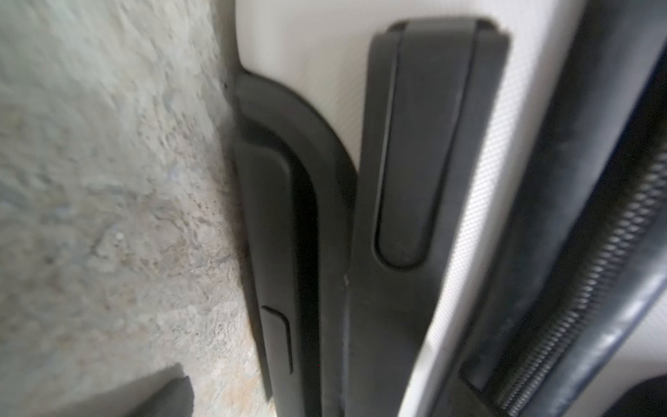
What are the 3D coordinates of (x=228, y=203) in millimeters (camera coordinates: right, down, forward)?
(-38, -1, 100)

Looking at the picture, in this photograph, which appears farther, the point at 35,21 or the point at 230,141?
the point at 230,141

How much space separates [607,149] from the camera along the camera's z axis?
2.55 inches

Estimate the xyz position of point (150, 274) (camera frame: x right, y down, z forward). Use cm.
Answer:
(-4.9, 1.7, 7.2)

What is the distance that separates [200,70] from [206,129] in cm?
1.5

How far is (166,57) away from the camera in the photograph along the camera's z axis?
7.1cm

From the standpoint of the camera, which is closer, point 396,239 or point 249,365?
point 396,239

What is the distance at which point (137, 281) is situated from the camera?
0.224 feet

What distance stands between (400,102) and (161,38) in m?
0.059

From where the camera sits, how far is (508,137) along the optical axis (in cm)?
6.8

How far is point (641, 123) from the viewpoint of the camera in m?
0.063

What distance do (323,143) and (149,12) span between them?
0.049m

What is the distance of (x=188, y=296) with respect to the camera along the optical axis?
86mm

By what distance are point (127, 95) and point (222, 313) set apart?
0.247ft

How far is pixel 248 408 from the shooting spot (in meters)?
0.138

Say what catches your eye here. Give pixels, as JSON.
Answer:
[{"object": "black handle", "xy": [280, 269]}]

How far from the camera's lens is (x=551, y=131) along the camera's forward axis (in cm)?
6.7

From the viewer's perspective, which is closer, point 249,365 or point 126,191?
point 126,191
